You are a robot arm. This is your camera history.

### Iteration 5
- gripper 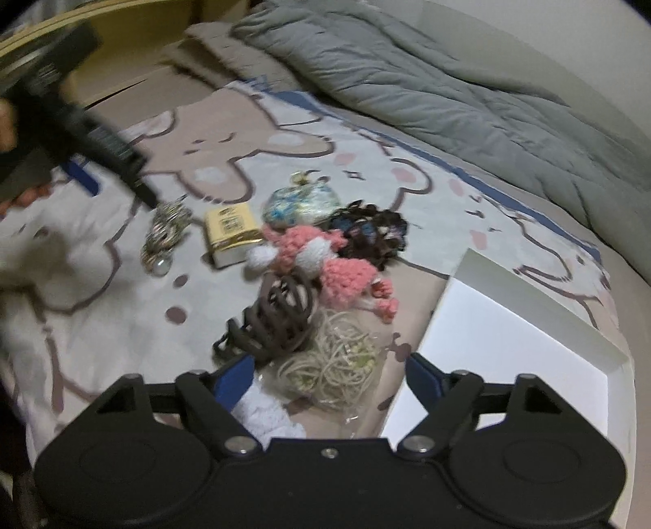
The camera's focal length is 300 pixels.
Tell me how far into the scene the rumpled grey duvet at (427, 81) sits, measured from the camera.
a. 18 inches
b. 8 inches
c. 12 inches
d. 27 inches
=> d. 27 inches

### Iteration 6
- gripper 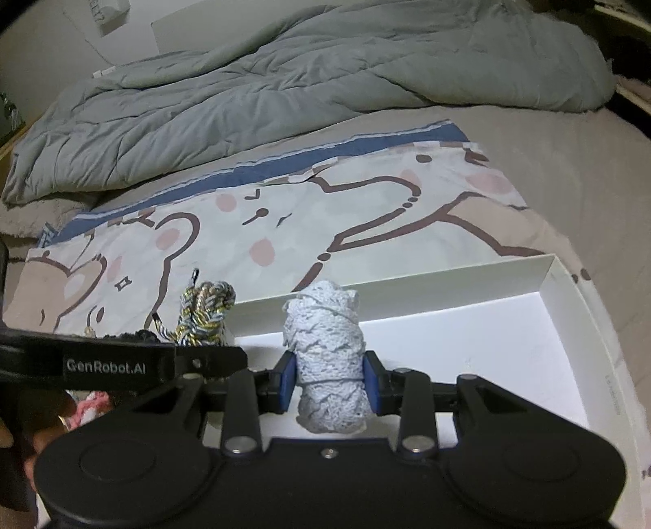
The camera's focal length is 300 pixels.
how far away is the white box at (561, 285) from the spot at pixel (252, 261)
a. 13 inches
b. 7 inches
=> a. 13 inches
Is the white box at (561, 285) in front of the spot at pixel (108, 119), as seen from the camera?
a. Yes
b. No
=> a. Yes
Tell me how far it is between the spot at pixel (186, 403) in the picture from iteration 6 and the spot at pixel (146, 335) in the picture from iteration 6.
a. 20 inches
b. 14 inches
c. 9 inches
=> c. 9 inches

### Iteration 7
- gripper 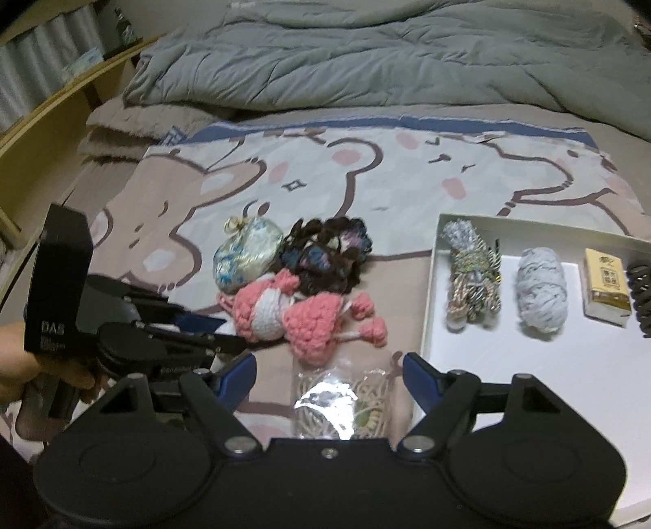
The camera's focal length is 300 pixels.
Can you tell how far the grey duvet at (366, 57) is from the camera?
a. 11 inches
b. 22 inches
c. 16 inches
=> b. 22 inches

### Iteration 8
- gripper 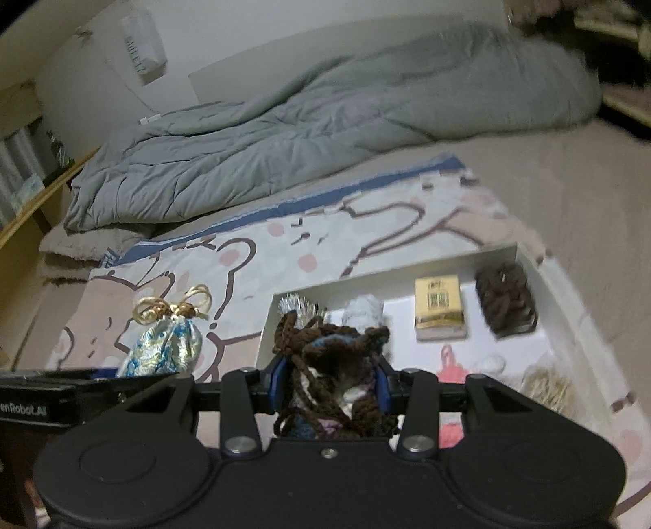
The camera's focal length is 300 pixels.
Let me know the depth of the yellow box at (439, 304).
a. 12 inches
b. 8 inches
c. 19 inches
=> a. 12 inches
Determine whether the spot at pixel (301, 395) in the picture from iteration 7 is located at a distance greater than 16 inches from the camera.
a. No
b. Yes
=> a. No
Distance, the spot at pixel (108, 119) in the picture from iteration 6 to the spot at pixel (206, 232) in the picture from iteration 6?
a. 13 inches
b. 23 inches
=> b. 23 inches
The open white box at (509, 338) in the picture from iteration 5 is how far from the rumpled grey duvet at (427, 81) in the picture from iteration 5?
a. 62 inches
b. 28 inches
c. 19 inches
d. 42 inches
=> b. 28 inches
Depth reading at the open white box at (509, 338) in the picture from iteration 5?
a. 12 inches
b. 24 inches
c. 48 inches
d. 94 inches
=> a. 12 inches
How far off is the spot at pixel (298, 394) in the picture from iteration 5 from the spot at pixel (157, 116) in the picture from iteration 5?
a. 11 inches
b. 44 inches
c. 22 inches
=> c. 22 inches
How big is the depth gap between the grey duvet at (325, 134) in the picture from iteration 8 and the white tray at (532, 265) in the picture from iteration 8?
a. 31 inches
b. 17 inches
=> b. 17 inches
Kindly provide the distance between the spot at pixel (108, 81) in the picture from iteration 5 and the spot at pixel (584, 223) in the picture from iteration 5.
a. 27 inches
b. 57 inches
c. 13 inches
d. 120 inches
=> b. 57 inches
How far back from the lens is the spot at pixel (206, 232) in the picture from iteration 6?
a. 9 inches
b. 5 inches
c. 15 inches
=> c. 15 inches
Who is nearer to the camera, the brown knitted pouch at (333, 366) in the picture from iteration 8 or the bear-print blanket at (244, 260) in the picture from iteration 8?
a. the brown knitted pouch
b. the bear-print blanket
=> a. the brown knitted pouch
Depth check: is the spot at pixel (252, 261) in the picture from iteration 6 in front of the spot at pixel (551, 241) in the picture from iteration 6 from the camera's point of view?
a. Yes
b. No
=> b. No
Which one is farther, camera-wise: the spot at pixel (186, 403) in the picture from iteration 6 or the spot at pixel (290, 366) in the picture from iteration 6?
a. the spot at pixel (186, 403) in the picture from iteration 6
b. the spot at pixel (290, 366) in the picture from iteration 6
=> b. the spot at pixel (290, 366) in the picture from iteration 6
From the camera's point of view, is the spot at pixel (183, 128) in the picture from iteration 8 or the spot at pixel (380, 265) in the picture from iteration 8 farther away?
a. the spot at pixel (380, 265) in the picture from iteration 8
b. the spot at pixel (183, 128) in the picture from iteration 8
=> b. the spot at pixel (183, 128) in the picture from iteration 8
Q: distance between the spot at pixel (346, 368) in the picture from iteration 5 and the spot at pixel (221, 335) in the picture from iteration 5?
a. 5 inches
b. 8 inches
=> a. 5 inches
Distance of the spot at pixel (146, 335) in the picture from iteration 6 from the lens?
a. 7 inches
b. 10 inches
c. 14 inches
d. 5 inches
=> b. 10 inches
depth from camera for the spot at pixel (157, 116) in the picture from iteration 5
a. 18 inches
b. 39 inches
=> a. 18 inches
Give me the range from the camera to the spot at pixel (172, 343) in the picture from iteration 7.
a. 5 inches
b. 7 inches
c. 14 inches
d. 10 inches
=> b. 7 inches
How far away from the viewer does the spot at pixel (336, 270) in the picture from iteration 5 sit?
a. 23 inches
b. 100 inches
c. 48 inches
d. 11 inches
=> d. 11 inches
